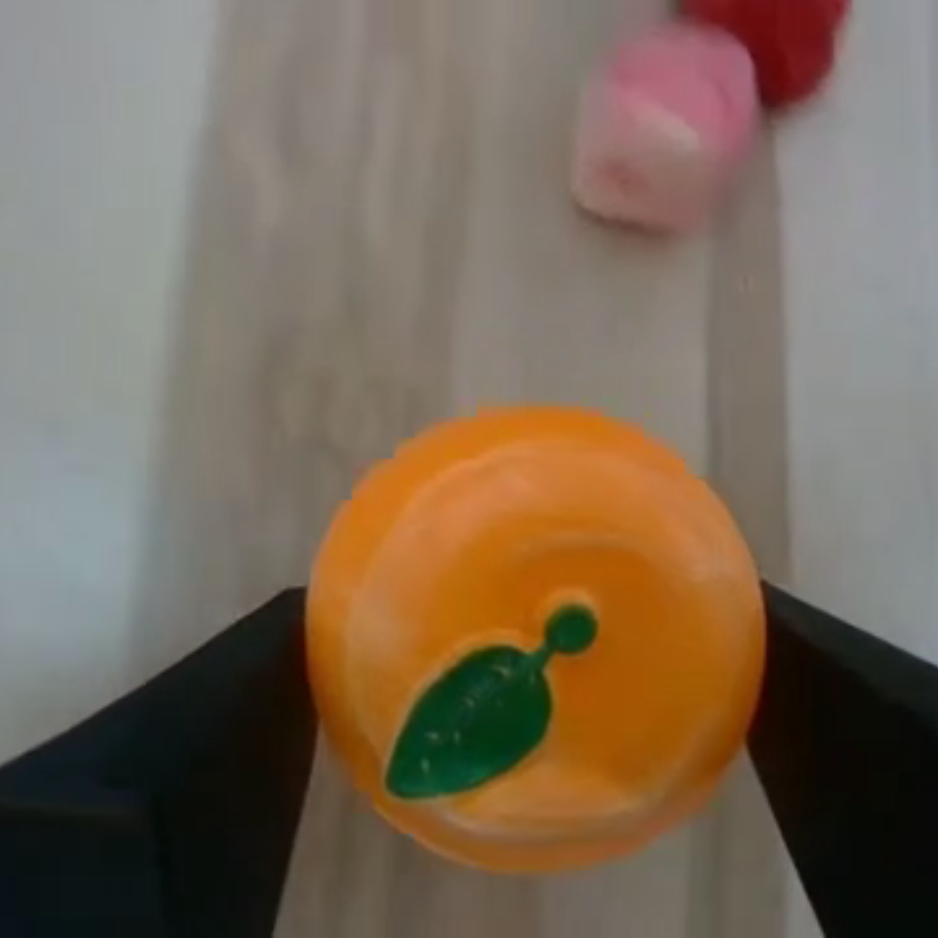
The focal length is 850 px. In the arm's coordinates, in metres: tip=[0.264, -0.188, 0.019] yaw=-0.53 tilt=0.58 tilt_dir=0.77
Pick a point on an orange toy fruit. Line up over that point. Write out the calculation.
Orange toy fruit: pixel (532, 639)
Spot straight below the gripper: (521, 625)
Gap right in the image ≈ -0.006 m
Gap up in the image ≈ -0.002 m
Image right, in the arm's axes = (cos(yaw), sin(yaw)) = (cos(-0.53), sin(-0.53)) = (0.863, -0.506)
Image up, in the arm's axes = (-sin(yaw), cos(yaw)) = (0.506, 0.863)
Move = gap right × image right + gap up × image up = -0.006 × (0.863, -0.506) + (-0.002) × (0.506, 0.863) = (-0.006, 0.001) m
Goal = tip + move = (0.264, -0.188) + (-0.006, 0.001) = (0.258, -0.187) m
Distance to move = √((-0.006)² + 0.001²) = 0.006 m
Already lined up (within 0.02 m)? 0.006 < 0.02, so yes
